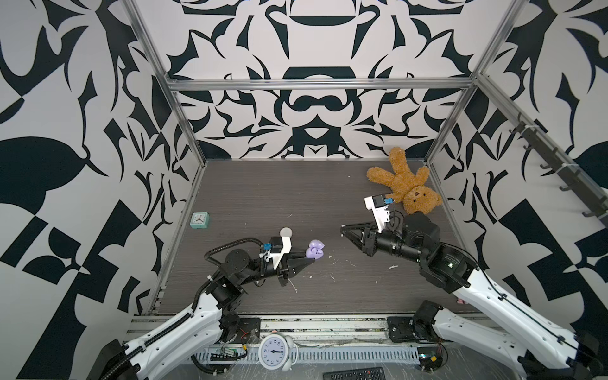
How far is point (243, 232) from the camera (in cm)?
98.3
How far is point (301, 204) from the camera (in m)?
1.076
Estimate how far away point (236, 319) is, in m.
0.659
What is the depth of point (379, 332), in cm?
76.9
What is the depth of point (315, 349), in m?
0.723
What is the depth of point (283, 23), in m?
0.810
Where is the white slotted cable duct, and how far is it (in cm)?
(305, 354), 72.0 cm
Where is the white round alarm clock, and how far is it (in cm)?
(276, 351), 69.8 cm
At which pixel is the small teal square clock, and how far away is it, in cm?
(200, 219), 99.0 cm
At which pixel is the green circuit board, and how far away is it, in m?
(429, 359), 0.716 m
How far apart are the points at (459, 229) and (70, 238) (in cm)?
132.9
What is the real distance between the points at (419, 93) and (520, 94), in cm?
33.8
